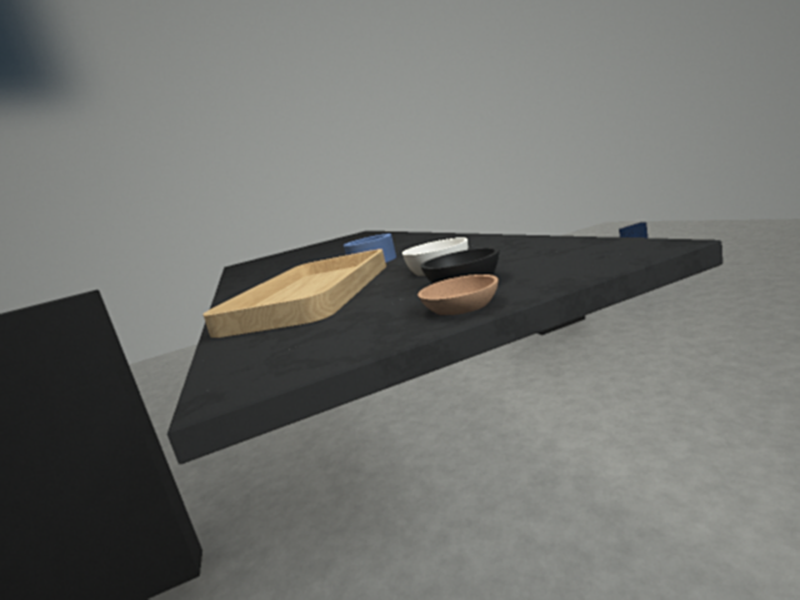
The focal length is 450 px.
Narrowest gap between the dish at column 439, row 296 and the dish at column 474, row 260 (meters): 0.015 metres
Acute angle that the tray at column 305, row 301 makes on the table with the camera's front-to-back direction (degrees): 15 deg
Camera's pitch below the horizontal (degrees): 14 deg
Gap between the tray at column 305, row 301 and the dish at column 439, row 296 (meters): 0.136 metres
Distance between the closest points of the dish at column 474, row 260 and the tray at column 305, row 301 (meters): 0.114 metres
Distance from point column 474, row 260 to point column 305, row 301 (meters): 0.231 metres
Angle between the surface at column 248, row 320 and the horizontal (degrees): 90 deg
